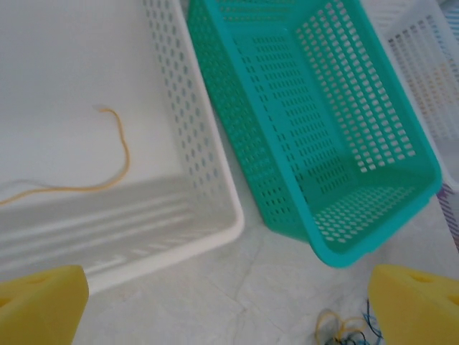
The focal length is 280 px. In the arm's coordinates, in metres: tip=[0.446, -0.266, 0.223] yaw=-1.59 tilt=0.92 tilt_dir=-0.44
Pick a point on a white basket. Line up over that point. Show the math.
White basket: pixel (224, 210)
Spot straight below the gripper: (143, 280)
Offset right in the picture ≈ 0.068 m
Offset up in the picture ≈ 0.057 m
Picture right, in the arm's axes = (cos(yaw), sin(yaw)) = (cos(-1.59), sin(-1.59)) = (-0.019, -1.000)
Picture up, in the arm's axes = (-sin(yaw), cos(yaw)) = (1.000, -0.019)
Move = offset right × picture right + offset up × picture up = 0.068 × (-0.019, -1.000) + 0.057 × (1.000, -0.019) = (0.056, -0.069) m
Goal = tip + move = (0.446, -0.266) + (0.056, -0.069) = (0.502, -0.335) m
Distance to move = √(0.056² + (-0.069)²) = 0.089 m
Already lined up (within 0.02 m)? 0.089 ≥ 0.02, so no
